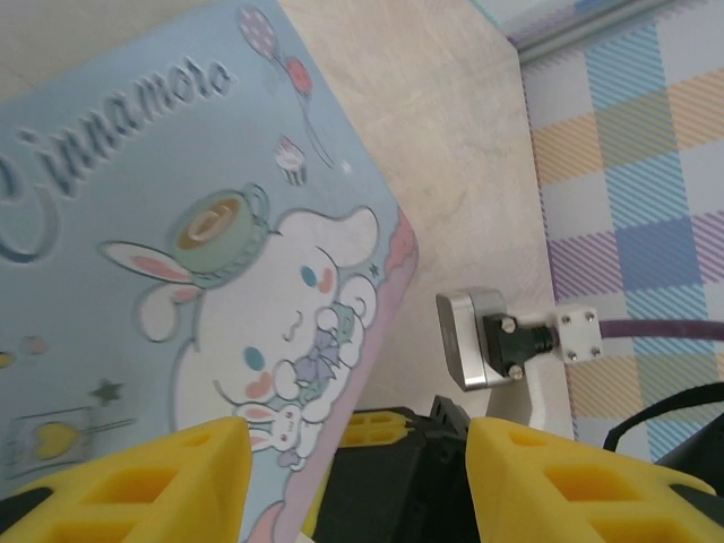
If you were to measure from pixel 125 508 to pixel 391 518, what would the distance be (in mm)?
138

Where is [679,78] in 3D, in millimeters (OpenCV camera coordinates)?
(425, -255, 576)

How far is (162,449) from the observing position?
2.95 inches

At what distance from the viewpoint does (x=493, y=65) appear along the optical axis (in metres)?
0.55

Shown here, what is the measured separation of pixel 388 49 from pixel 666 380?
21.79 inches

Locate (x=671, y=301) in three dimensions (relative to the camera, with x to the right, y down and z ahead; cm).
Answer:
(41.8, 3.8, 58.1)

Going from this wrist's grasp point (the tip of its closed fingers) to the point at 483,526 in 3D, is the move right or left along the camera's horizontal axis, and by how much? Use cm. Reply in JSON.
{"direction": "right", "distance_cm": 2.4}

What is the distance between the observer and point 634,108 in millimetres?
609

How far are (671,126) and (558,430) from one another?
42.6 cm

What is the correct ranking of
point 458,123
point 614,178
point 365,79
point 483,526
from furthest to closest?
point 614,178 → point 458,123 → point 365,79 → point 483,526

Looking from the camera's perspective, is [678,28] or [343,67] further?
[678,28]

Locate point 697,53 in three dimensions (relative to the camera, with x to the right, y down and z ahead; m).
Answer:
(0.439, -0.282, 0.565)

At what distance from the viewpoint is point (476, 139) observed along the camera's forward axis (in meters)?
0.48

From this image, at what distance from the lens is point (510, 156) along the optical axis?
55.3 centimetres

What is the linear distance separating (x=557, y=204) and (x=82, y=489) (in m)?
0.71

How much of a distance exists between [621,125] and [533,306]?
0.30 meters

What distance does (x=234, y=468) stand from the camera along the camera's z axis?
0.08 meters

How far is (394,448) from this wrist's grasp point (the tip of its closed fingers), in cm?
8.8

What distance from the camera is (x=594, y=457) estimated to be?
0.07m

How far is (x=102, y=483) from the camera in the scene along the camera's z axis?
0.07 meters

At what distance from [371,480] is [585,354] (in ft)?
0.31

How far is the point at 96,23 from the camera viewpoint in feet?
0.60

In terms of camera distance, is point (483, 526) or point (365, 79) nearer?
point (483, 526)

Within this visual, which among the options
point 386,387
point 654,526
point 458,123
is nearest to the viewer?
point 654,526

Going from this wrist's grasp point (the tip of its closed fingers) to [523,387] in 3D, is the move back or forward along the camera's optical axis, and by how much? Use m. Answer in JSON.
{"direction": "forward", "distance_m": 0.085}

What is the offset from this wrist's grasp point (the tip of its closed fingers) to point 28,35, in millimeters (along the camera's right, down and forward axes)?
(-122, -123, 70)

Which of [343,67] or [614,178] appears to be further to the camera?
[614,178]
